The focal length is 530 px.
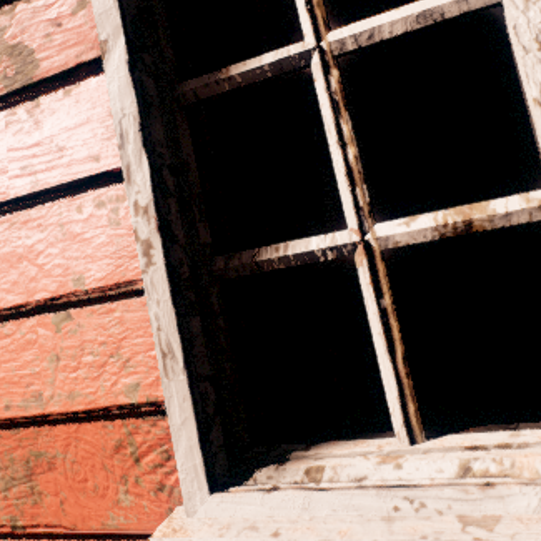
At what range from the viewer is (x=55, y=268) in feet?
3.36

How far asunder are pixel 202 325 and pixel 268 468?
0.84ft

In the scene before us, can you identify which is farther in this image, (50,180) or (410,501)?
(50,180)

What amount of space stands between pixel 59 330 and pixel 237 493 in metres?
0.45

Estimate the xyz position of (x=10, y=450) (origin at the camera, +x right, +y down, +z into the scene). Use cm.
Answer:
(-53, 35, 112)

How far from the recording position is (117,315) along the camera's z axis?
1002 mm

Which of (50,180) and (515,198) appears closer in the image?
(515,198)

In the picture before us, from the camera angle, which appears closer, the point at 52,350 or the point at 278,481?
the point at 278,481

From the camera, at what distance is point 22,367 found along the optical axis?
3.54ft

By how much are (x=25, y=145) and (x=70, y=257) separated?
0.25 meters

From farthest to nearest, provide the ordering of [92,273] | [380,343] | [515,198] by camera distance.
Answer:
[92,273]
[380,343]
[515,198]

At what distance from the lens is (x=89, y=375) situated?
3.36 ft

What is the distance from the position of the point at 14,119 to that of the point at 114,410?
2.00 feet

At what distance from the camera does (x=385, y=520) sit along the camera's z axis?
0.82 m

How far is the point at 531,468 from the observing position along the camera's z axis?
0.80m

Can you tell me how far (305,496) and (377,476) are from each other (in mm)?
111

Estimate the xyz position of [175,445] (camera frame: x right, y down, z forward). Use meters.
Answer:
(-0.16, 0.28, 0.93)

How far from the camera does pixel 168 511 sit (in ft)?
3.26

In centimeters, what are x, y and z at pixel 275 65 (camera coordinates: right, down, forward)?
(1, -36, 89)

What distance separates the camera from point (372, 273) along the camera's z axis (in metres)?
0.88

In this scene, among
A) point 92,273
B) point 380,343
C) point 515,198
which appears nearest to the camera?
point 515,198

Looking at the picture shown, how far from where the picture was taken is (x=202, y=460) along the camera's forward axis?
920 millimetres

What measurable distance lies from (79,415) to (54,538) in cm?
26
